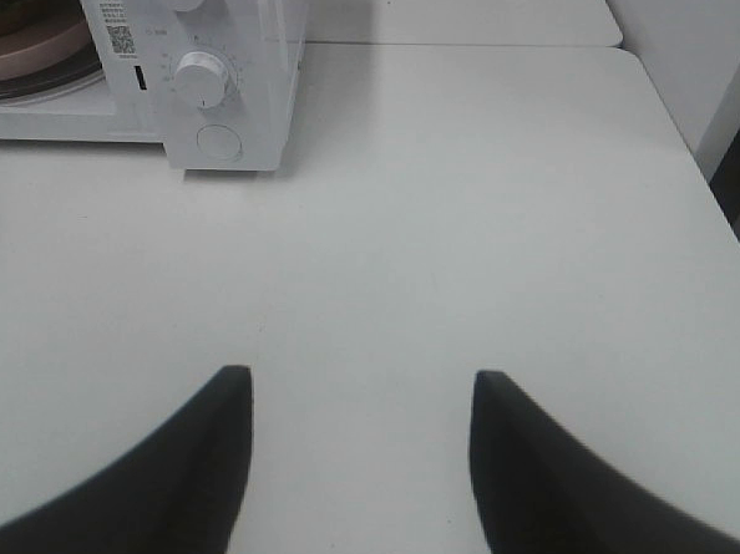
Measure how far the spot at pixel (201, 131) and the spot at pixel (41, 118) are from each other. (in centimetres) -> 13.7 centimeters or so.
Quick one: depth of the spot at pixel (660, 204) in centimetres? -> 49.9 centimeters or so.
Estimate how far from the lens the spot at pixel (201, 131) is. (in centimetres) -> 48.8 centimeters, roughly.
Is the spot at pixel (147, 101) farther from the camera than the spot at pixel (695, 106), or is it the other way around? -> The spot at pixel (695, 106) is farther.
